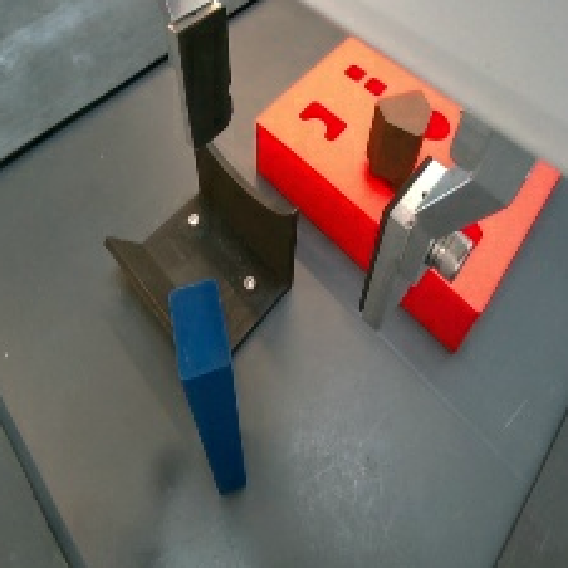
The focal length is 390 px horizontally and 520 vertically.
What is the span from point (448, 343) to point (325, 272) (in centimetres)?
11.1

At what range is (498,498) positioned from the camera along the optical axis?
28.2 centimetres

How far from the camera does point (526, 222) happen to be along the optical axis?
0.33 m

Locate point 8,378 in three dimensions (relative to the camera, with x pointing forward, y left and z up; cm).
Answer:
(30.3, 22.1, -5.7)

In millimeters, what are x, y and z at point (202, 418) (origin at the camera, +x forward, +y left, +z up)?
(178, 37, -46)

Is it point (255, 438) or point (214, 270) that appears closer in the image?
point (255, 438)

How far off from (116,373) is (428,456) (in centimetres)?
24.4

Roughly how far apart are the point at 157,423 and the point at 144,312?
0.251 ft

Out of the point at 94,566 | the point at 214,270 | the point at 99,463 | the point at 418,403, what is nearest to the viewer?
the point at 94,566

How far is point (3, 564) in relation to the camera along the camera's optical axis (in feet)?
0.73

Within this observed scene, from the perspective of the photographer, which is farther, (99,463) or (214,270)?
(214,270)

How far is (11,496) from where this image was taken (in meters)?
0.25

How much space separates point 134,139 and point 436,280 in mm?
327

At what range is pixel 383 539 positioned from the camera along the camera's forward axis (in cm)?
26.8

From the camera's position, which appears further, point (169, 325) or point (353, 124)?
point (353, 124)

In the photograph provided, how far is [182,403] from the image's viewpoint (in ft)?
0.99

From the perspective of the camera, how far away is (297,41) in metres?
0.51

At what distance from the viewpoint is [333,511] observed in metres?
0.27

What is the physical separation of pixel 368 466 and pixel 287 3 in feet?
1.57

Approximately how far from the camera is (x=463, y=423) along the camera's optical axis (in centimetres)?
30.4

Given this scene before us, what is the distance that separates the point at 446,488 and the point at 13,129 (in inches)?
18.74

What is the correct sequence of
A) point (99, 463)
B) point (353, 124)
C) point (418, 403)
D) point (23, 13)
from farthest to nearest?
1. point (23, 13)
2. point (353, 124)
3. point (418, 403)
4. point (99, 463)

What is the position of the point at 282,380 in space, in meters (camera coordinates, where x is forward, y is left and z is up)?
(0.313, 0.001, -0.058)
